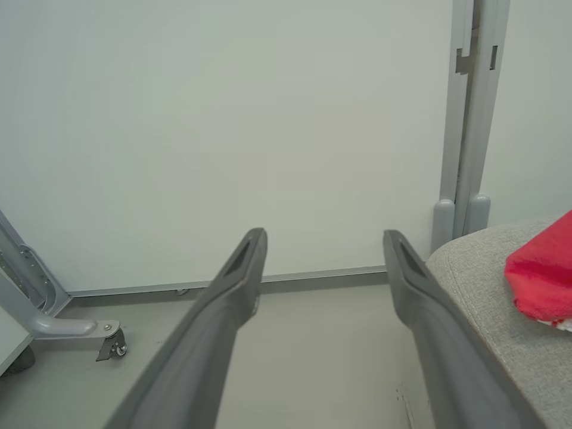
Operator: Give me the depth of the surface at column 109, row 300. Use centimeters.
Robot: 86.9 centimeters
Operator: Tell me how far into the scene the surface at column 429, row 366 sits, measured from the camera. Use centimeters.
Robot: 6.6 centimeters
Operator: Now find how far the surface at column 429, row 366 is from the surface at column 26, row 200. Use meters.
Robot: 0.833 meters
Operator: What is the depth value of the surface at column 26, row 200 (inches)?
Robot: 25.8 inches
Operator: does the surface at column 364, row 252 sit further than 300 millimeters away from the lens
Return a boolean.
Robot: true
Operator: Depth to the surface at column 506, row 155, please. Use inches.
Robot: 19.1 inches
